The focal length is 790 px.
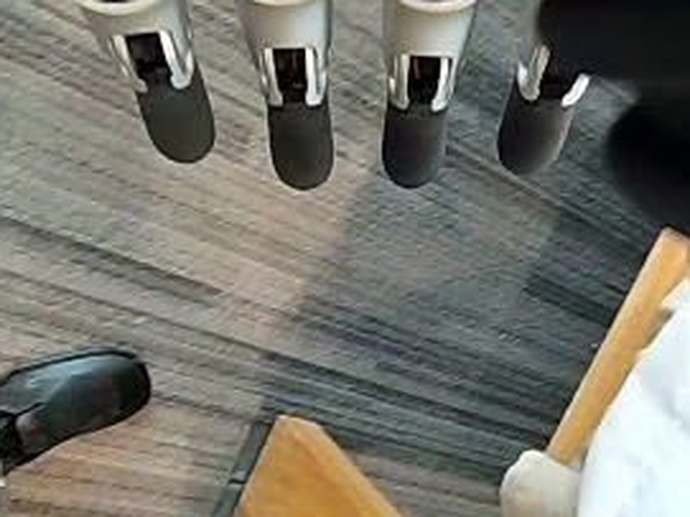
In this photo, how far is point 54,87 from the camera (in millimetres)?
580

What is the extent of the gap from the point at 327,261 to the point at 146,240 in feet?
0.466

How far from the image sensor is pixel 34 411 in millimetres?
598

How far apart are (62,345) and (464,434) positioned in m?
0.374

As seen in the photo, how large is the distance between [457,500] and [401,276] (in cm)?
25.5

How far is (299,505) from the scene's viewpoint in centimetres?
63.1

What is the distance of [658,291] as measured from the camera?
390 millimetres

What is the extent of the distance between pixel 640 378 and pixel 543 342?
0.420 metres

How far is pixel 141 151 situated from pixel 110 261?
84 millimetres

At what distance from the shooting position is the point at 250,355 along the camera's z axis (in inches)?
26.03

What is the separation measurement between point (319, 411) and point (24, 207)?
28.2 centimetres

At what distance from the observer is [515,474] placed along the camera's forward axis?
41.8cm

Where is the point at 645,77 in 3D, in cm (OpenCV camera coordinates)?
(2.5, -1.5, 6.8)

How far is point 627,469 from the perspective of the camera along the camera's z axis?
0.333 m

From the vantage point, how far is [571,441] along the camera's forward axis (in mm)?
412

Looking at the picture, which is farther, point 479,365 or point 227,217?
point 479,365

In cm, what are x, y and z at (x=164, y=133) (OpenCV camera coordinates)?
(-3.7, -2.5, 17.3)

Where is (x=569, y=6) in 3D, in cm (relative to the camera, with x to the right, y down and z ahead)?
(2.0, -2.2, 7.2)

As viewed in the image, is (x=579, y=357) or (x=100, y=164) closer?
(x=100, y=164)

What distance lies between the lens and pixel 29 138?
582mm
